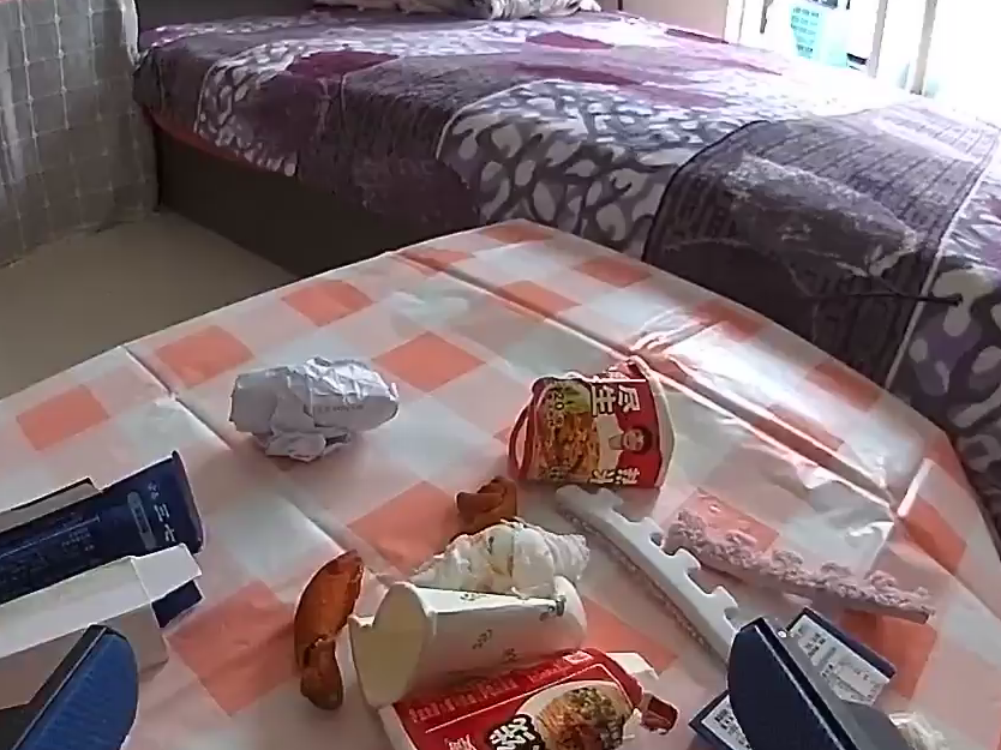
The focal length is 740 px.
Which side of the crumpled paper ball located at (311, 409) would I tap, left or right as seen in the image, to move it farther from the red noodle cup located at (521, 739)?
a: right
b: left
a: right
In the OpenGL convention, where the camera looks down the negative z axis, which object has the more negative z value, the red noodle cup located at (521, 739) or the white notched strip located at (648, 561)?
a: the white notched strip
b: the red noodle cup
a: the white notched strip
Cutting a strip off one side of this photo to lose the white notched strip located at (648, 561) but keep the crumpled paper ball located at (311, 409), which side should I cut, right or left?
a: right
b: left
a: right
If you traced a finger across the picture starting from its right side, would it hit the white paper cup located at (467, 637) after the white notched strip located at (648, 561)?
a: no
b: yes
b: yes
